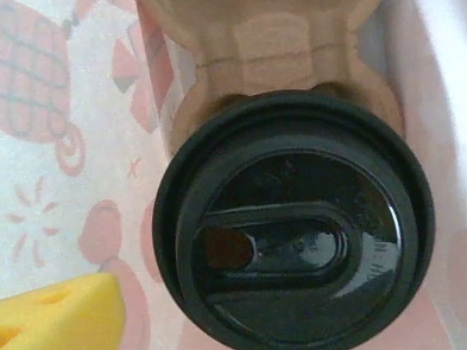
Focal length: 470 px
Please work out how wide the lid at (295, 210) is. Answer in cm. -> About 8.4 centimeters across.
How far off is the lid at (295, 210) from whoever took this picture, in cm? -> About 13.2 centimeters from the camera.
